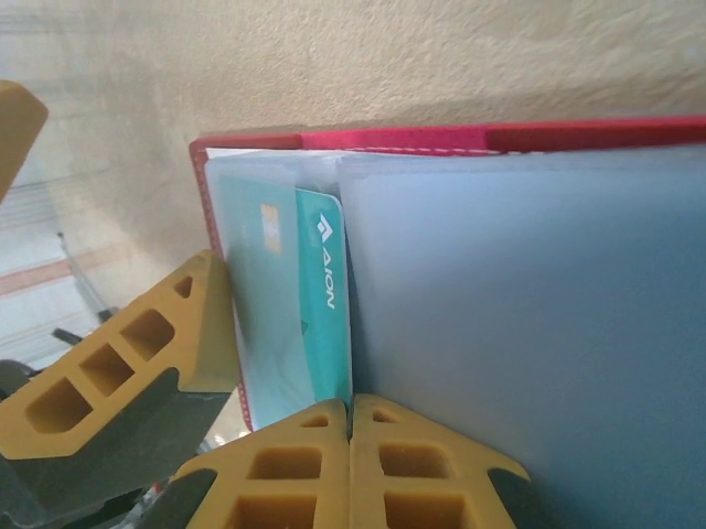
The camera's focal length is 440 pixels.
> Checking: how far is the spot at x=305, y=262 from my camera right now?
9.1 centimeters
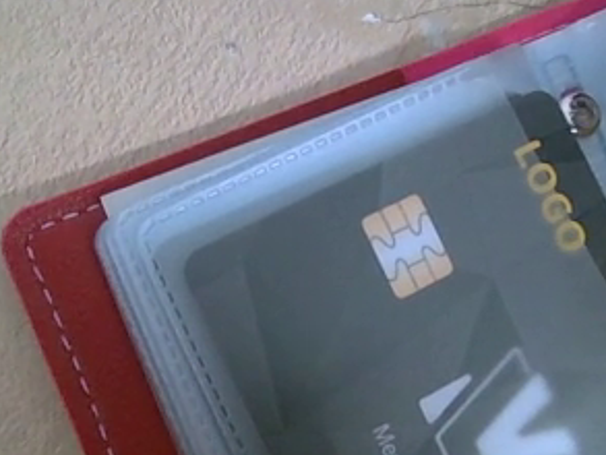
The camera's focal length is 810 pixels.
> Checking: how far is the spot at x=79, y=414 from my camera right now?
10.2 centimeters
